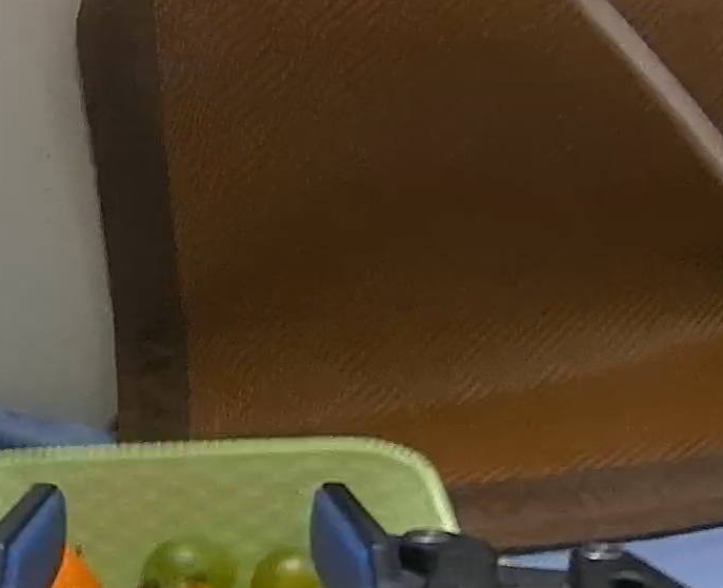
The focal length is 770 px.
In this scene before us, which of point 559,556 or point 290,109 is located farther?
point 290,109

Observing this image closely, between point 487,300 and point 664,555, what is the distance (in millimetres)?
163

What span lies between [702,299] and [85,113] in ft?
1.119

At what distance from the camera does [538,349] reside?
1.301 ft

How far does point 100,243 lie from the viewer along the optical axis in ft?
1.269

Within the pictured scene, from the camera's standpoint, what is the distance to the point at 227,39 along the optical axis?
34.2 cm

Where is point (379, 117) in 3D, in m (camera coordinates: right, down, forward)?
(0.010, -0.082, 0.361)

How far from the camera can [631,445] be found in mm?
329

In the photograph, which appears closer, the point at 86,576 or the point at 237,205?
the point at 86,576

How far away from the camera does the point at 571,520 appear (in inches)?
11.38

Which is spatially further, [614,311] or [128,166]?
[614,311]

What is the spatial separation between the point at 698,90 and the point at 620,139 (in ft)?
0.185

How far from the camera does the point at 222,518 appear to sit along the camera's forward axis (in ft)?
0.832

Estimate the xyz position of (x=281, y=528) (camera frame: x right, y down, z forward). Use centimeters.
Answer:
(-2.5, 7.8, 25.3)

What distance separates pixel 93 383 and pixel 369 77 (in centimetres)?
21.7

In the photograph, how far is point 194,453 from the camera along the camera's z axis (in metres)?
0.255

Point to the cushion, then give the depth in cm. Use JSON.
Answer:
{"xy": [445, 187], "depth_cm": 37.5}

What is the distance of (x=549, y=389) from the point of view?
1.249 ft
